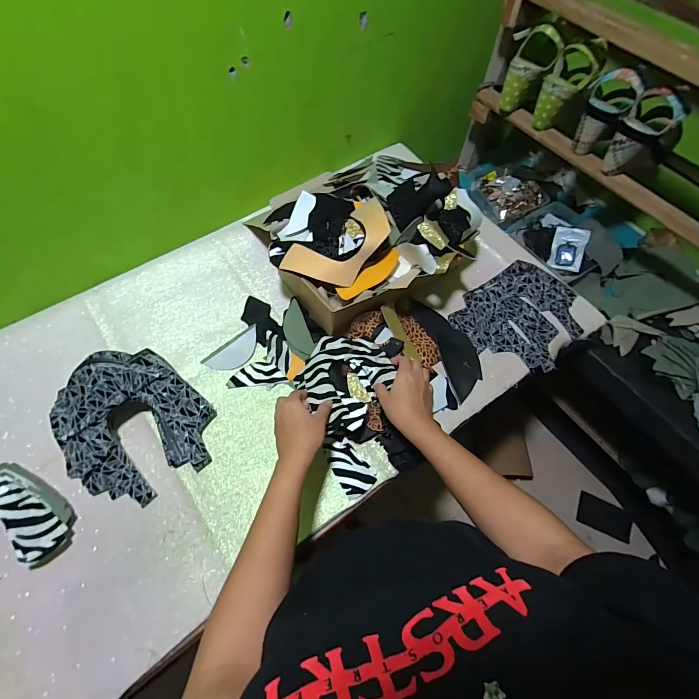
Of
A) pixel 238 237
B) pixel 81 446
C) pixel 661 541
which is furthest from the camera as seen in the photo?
pixel 661 541

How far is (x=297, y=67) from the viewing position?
0.627 meters

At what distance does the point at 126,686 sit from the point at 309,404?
39.6 cm

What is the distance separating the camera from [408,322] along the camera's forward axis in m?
0.676

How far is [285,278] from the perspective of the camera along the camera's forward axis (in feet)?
2.333

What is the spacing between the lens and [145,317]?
677 mm

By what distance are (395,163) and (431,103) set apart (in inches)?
11.95

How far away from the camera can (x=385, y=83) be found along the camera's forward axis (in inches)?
30.00

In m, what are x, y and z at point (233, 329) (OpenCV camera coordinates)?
(-0.210, -0.037, 0.671)

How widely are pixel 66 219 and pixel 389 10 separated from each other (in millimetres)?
653

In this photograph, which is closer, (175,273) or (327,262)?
(327,262)

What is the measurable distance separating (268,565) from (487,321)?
54.1 centimetres

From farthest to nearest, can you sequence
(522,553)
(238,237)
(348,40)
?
(238,237) > (348,40) > (522,553)

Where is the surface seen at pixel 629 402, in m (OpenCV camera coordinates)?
(0.598, 0.113, 0.792)

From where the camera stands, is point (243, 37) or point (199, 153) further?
point (199, 153)

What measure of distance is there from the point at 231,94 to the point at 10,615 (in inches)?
31.25

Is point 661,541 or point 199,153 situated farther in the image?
point 661,541

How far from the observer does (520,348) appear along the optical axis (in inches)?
26.48

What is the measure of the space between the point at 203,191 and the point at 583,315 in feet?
2.460

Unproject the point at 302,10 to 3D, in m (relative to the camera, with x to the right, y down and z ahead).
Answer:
(-0.071, -0.512, 0.559)

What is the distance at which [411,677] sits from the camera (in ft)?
0.600

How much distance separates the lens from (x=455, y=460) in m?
0.442

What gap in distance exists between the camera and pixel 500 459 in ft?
4.291
